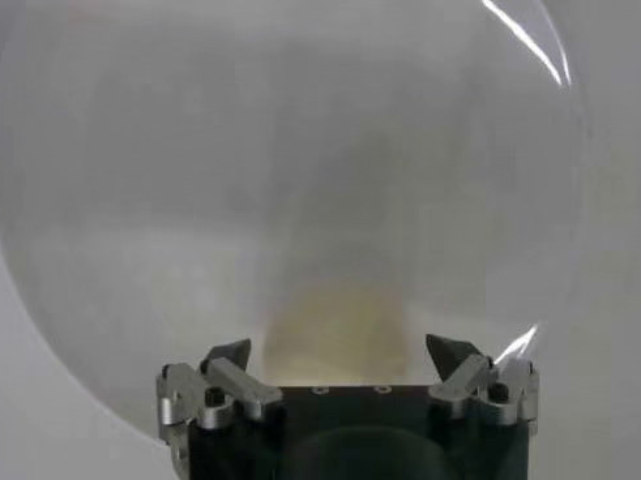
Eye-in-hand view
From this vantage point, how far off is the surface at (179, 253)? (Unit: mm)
234 mm.

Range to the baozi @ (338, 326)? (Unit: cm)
Maybe 24.9 cm.

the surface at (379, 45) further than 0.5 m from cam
no

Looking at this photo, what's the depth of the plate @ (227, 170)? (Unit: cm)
23.4 cm, roughly.

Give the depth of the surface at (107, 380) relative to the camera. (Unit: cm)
Maybe 23.2 cm.

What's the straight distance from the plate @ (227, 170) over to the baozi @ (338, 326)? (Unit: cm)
Around 10.8 cm.

